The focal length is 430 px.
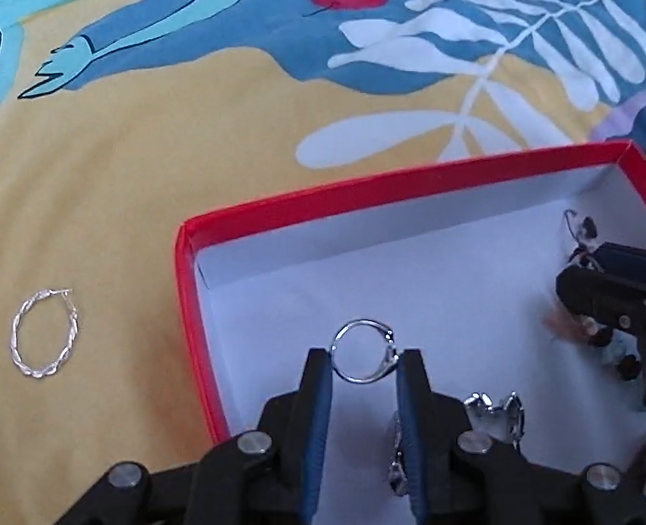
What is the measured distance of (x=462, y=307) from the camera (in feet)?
0.509

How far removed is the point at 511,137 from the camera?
0.204 metres

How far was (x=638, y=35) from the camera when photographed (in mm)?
278

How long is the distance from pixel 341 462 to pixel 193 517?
0.075 metres

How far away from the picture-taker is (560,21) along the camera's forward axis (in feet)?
0.940

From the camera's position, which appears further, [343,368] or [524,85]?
[524,85]

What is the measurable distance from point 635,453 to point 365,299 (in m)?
0.127

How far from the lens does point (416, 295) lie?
0.515 feet

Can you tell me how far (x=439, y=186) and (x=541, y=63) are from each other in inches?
7.04

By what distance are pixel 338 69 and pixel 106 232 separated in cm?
15.1

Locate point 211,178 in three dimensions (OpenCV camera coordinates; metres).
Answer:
(-0.050, -0.037, 0.182)

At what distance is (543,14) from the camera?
291 mm

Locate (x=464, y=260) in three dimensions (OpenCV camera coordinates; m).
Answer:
(0.056, -0.001, 0.165)

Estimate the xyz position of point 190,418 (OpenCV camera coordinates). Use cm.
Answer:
(-4.5, 5.2, 13.1)

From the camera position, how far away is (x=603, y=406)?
0.134 meters

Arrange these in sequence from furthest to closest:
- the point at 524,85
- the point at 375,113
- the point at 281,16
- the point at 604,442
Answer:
the point at 281,16, the point at 524,85, the point at 375,113, the point at 604,442

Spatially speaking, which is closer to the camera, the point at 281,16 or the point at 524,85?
the point at 524,85

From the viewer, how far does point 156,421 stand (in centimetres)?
13.0

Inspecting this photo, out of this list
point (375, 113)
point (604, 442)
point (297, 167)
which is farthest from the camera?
point (375, 113)

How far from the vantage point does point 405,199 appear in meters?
0.148

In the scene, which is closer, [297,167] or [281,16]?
[297,167]

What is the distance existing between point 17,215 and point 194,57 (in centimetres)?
13.9

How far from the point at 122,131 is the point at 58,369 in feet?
0.405
